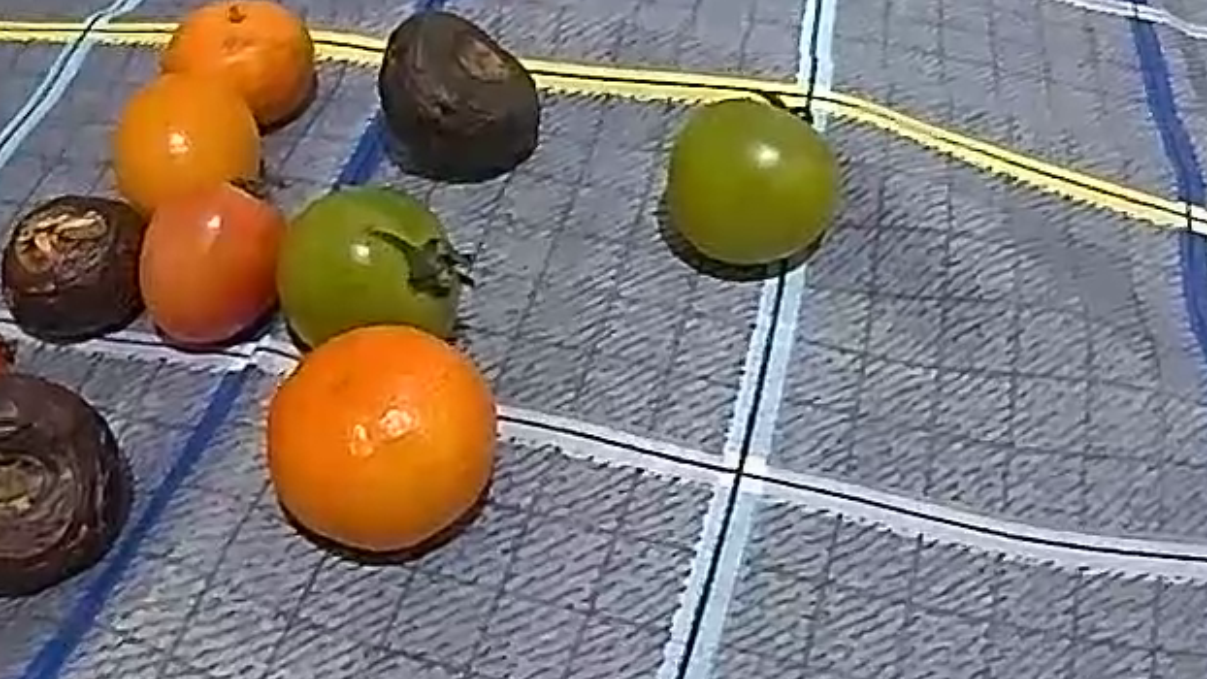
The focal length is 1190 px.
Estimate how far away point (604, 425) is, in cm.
23.1
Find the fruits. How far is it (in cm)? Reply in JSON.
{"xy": [299, 249], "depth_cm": 22.5}
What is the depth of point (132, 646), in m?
0.197
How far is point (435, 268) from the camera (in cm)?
22.3
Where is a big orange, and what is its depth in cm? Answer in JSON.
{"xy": [381, 437], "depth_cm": 19.5}
